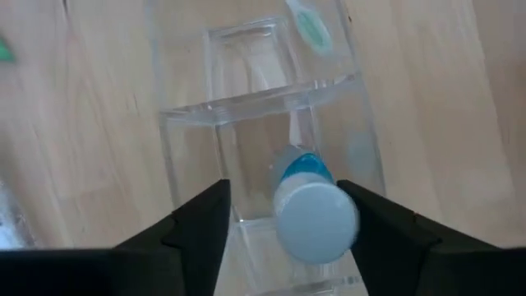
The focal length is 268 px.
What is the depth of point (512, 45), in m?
0.164
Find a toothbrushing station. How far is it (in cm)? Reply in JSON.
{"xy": [271, 124], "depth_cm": 16.7}
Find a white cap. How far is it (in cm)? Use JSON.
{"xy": [312, 215], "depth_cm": 7.6}
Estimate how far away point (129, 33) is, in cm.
16.4
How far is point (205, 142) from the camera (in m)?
0.168
